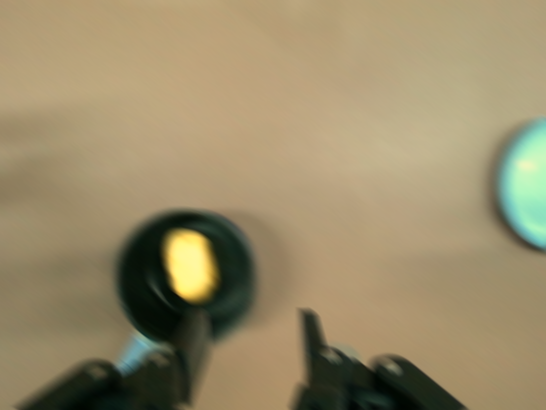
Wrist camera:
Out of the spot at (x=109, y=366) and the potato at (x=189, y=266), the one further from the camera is the potato at (x=189, y=266).
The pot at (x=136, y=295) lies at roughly 41.9 cm from the camera.
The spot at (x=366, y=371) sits 11.4 cm from the camera.
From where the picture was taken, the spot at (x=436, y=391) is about 9.4 cm away.
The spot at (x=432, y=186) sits 47.3 cm from the camera.
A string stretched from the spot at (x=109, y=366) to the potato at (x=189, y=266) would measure 31.7 cm.
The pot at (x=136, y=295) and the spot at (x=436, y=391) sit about 39.9 cm from each other.
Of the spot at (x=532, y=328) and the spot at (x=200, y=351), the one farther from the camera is the spot at (x=532, y=328).
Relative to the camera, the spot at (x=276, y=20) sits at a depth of 46.4 cm.
